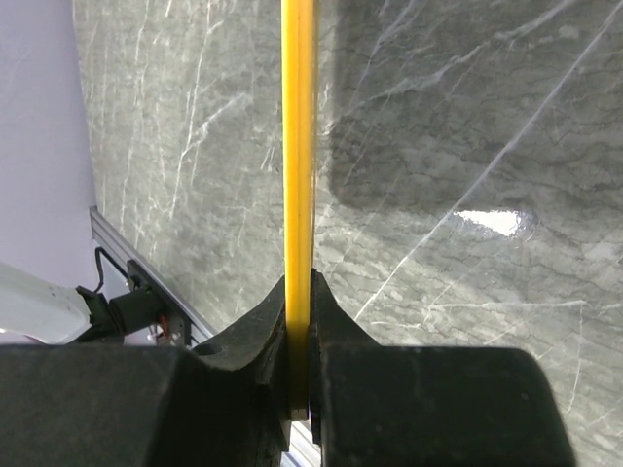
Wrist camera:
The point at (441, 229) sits 24.7 centimetres from the camera.
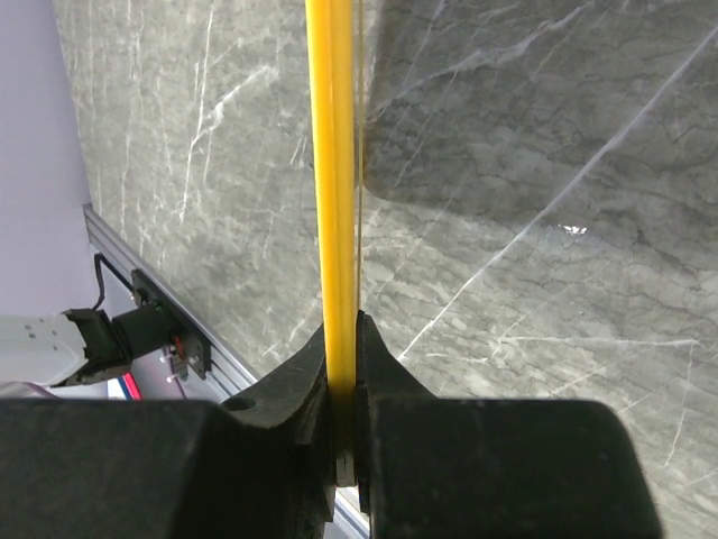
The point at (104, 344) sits 51.7 centimetres from the camera.
